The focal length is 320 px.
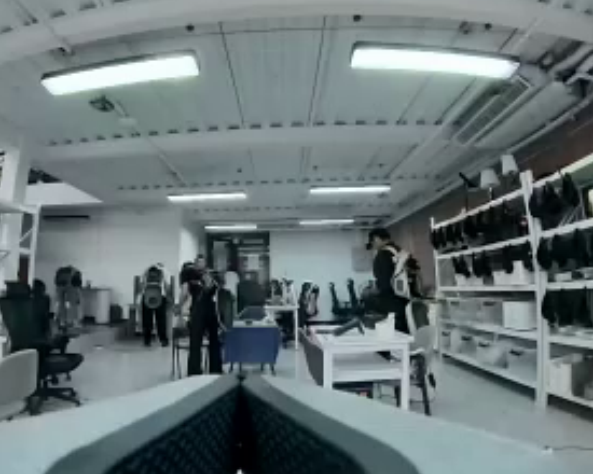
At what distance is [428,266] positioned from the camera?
17.063 ft

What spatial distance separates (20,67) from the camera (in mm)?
1897

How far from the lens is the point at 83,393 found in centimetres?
262.8

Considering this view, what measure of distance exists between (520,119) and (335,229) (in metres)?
3.02

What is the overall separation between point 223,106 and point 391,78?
5.384 ft

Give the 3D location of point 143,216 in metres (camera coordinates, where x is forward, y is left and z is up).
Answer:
(4.547, 2.315, 0.299)

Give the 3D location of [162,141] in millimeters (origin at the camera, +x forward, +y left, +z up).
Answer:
(3440, 1537, 1117)

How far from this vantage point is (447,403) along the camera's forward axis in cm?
276.9

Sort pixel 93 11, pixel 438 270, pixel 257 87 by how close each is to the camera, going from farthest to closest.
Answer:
pixel 438 270 → pixel 257 87 → pixel 93 11

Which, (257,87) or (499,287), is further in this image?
(499,287)

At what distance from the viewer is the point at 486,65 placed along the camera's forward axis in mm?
1966

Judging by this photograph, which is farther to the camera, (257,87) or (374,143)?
(374,143)

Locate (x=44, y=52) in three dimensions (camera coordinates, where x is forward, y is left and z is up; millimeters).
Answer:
(1815, 1915, 1431)

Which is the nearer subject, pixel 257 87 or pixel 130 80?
pixel 130 80

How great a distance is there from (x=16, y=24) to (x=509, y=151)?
5036mm

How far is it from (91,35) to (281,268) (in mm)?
4049

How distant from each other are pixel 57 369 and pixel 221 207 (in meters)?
3.21

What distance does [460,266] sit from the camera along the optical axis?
4.00m

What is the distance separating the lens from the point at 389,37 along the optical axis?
221.3cm

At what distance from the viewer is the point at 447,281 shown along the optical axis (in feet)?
14.91

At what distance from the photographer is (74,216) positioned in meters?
4.44

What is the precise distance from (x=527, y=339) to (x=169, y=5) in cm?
403.6

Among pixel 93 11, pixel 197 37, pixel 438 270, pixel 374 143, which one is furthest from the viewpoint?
pixel 438 270
